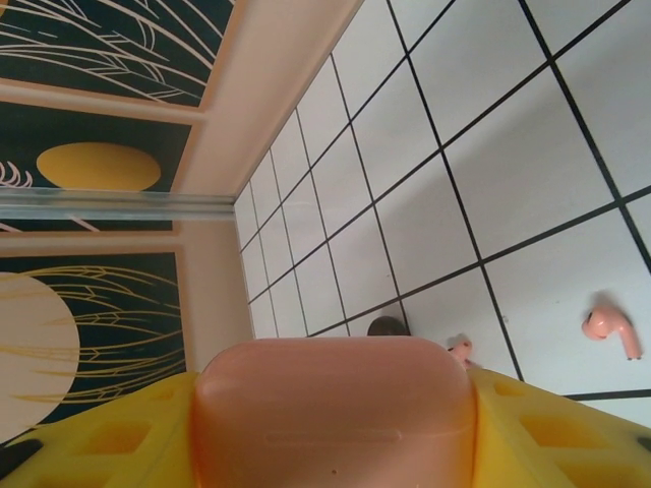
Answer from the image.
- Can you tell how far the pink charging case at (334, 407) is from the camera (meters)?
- 0.078 meters
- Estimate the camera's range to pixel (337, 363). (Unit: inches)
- 3.2 inches
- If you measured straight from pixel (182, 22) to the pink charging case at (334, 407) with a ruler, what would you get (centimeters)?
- 48.0 centimeters
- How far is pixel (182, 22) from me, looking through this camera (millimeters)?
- 436 millimeters
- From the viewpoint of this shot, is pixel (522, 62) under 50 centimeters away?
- Yep
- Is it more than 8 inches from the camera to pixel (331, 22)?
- Yep
